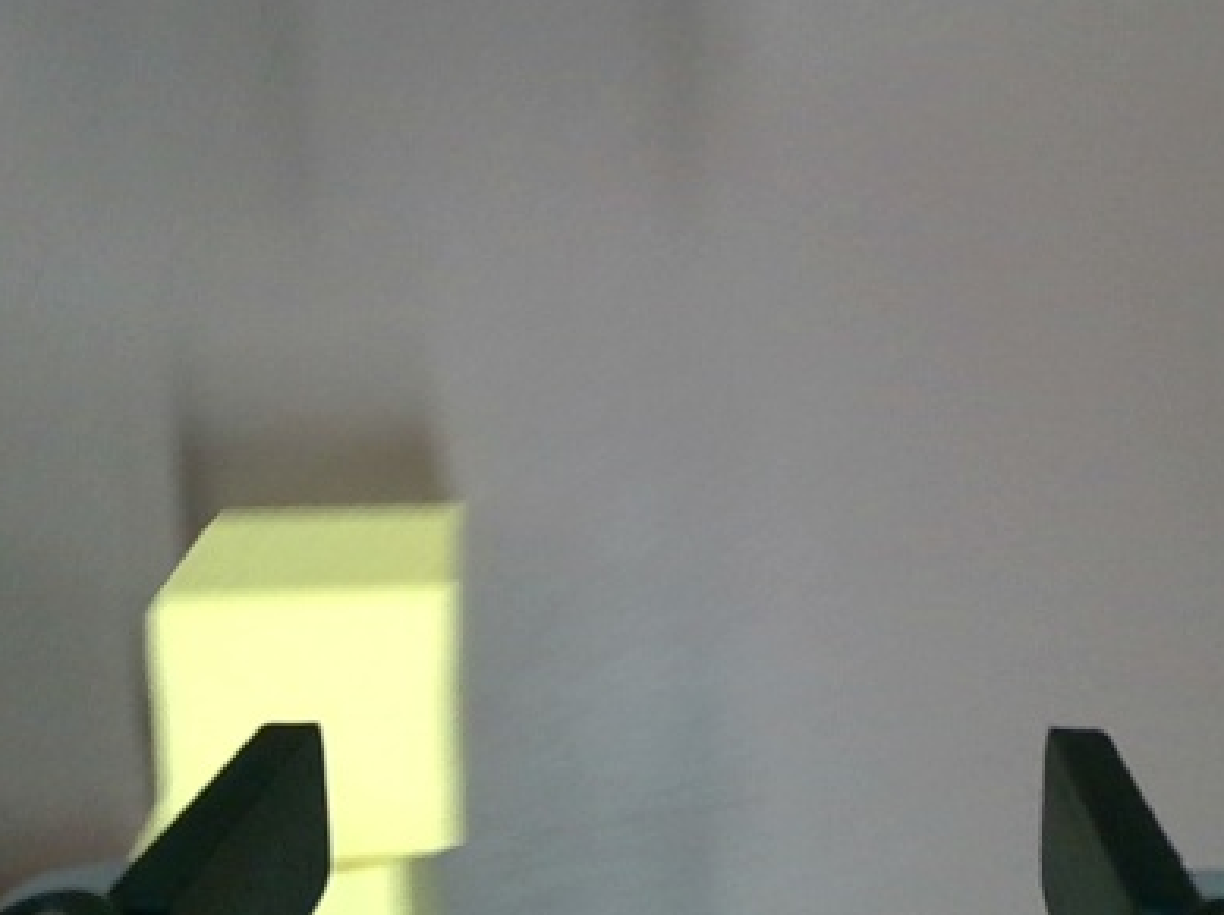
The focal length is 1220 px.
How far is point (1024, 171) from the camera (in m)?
0.337
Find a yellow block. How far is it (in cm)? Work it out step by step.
Location: (300, 614)
Endpoints: (152, 687), (458, 684)
Size in pixels = sqrt((458 - 152)^2 + (687 - 684)^2) = 306 px
Actual size ≈ 5.9 cm
Distance from the camera = focal length * actual size / size in pixels = 1220 * 5.9 / 306 = 23.5 cm
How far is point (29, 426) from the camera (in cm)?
29.3
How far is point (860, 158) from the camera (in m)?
0.326
